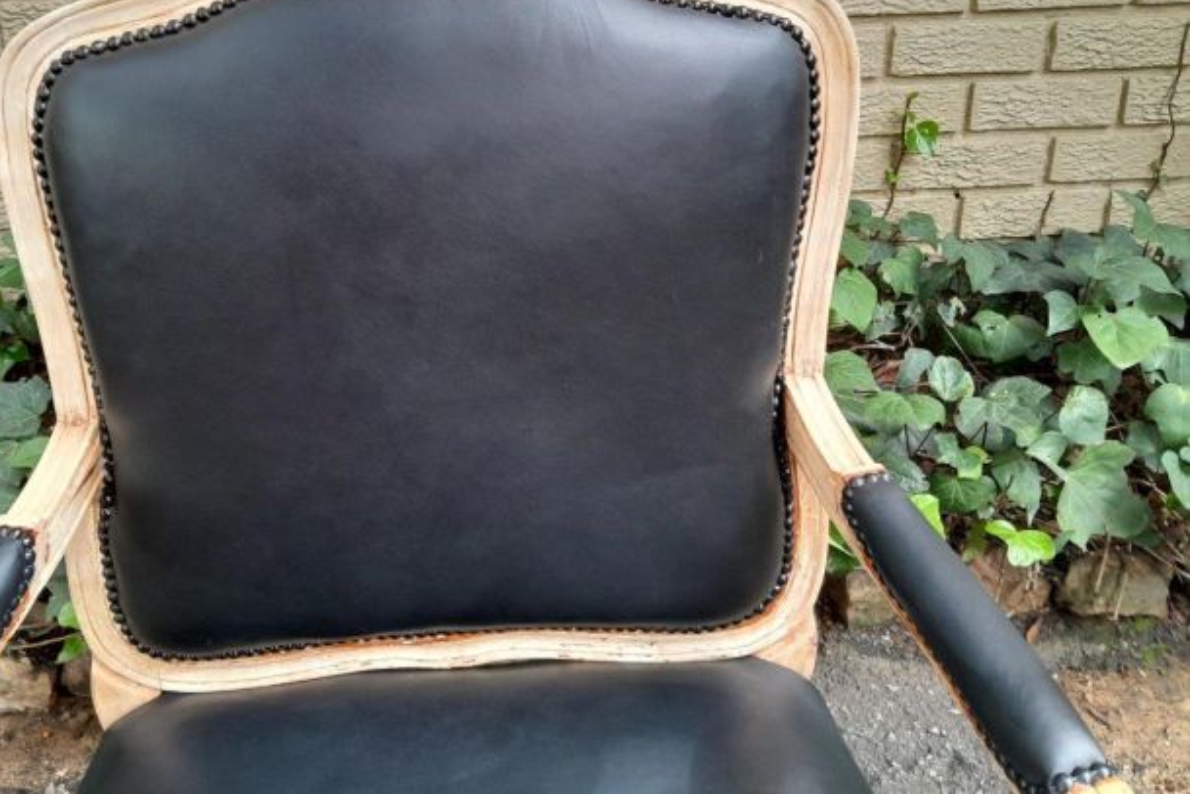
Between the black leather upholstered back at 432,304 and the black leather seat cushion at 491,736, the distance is 29.6 cm.
